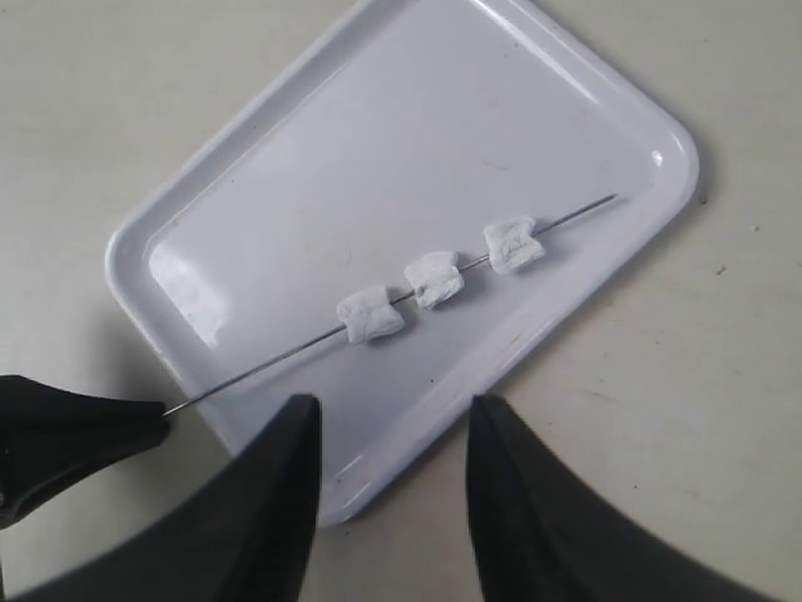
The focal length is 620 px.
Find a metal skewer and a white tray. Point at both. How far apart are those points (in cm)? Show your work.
Metal skewer: pixel (288, 354), depth ≈ 31.2 cm
White tray: pixel (435, 119), depth ≈ 31.9 cm
Offset across the image ≈ 14.1 cm
Depth offset = 31.9 − 31.2 = 0.7 cm
Total distance = √(offset across the image² + depth offset²) = √(14.1² + 0.7²) = 14.1 cm
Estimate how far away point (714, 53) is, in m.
0.30
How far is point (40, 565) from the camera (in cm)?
31.8
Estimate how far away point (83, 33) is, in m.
0.38
